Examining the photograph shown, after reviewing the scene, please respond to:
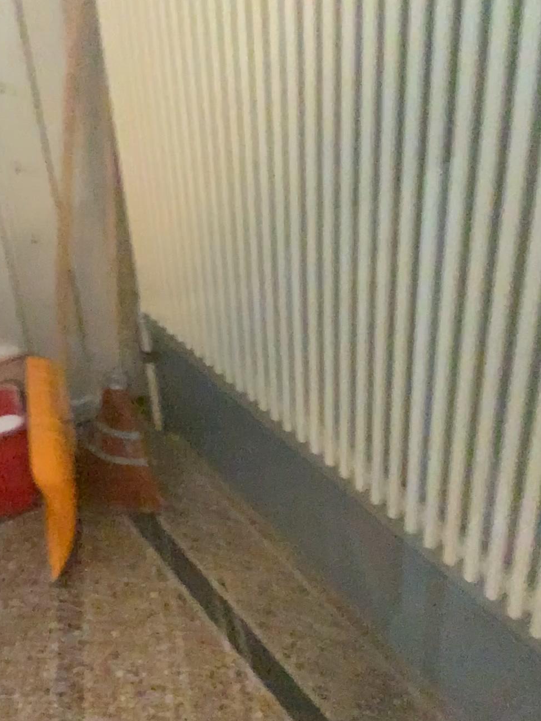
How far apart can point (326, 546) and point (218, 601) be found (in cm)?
28

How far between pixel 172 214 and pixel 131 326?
2.03 ft

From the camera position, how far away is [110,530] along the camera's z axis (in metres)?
2.22

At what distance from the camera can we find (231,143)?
1.52 meters

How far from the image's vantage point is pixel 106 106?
199 centimetres

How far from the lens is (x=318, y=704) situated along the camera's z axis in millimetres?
1724

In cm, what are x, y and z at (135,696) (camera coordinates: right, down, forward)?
(-27, 68, 176)

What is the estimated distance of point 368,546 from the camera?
173cm

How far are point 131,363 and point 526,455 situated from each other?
1.79 metres

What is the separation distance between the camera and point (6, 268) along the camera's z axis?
2342 millimetres

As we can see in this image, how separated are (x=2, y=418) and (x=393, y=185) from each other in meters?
1.61

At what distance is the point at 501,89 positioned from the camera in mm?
954

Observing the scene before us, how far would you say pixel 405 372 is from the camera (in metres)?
1.32

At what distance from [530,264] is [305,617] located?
1319 millimetres

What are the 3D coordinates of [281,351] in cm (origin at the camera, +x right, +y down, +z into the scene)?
(2, -2, 168)

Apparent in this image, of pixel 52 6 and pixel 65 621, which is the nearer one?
pixel 65 621

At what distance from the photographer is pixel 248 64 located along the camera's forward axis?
134 centimetres

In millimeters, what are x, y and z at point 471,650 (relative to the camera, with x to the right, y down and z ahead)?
(218, 314, 958)

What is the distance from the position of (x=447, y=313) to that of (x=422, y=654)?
55 cm
